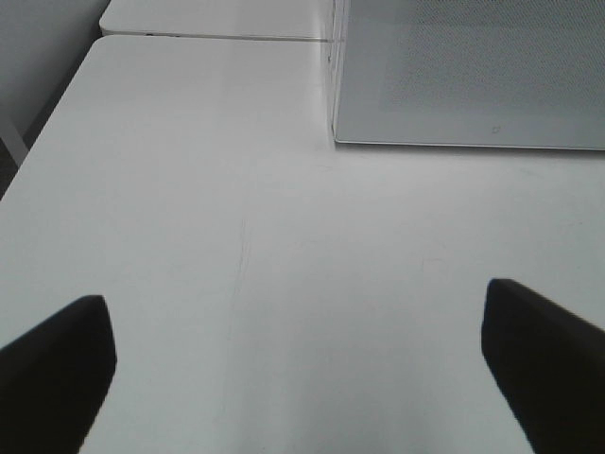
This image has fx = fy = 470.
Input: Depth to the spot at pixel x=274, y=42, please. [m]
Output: 0.703 metres
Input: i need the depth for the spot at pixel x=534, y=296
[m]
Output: 0.104 metres
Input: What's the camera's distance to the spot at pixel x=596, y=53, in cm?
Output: 43.6 centimetres
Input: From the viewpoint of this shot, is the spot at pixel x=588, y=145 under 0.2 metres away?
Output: no
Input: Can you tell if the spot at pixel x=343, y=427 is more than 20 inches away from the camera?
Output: no
